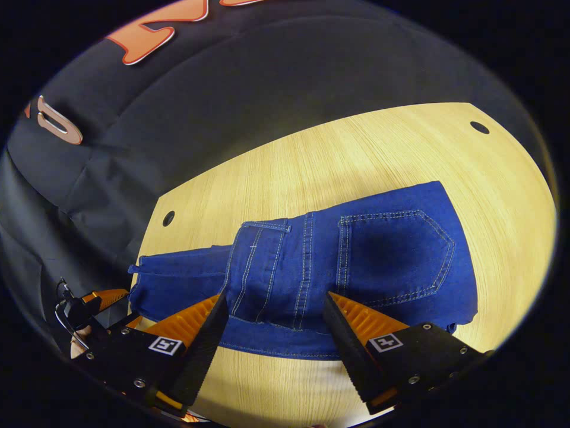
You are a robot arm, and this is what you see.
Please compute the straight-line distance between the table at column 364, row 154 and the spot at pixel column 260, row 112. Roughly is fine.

That's roughly 235 millimetres.

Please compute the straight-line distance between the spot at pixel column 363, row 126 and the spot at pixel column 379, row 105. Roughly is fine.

That's roughly 95 millimetres.

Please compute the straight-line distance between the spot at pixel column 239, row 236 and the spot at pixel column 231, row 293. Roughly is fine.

That's roughly 82 millimetres.

